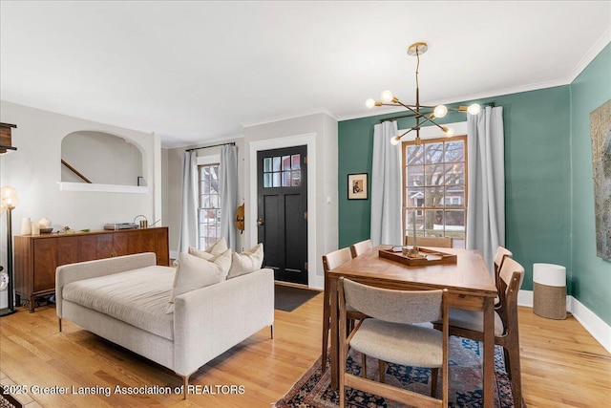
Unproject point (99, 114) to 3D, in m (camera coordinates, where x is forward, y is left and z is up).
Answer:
(4.30, 3.10, 1.35)

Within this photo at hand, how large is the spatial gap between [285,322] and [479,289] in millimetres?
2102

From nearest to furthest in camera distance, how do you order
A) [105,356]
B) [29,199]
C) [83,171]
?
[105,356] < [29,199] < [83,171]

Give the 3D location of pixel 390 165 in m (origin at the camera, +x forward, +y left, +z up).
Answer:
(4.07, -1.22, 0.54)

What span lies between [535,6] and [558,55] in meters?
1.07

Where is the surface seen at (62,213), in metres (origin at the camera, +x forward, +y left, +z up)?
(4.07, 3.47, -0.14)

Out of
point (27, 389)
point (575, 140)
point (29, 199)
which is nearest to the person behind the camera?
point (27, 389)

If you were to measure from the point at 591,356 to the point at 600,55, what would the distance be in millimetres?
2578

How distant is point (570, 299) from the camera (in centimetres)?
321

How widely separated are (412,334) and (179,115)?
169 inches

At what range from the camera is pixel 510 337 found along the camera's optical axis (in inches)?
64.2

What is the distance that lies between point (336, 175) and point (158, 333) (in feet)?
10.8

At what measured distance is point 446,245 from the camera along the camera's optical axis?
3102 mm

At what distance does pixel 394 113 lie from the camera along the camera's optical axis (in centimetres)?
415

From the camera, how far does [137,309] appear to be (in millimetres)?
2088

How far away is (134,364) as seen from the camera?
2236mm

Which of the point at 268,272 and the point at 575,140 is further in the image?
the point at 575,140

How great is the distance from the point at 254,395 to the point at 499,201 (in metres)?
3.38

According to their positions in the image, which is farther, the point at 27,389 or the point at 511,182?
the point at 511,182

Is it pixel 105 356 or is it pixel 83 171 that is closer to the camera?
pixel 105 356

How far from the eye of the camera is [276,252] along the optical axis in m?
4.64

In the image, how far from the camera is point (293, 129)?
4395 mm

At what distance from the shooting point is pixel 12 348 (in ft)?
8.12
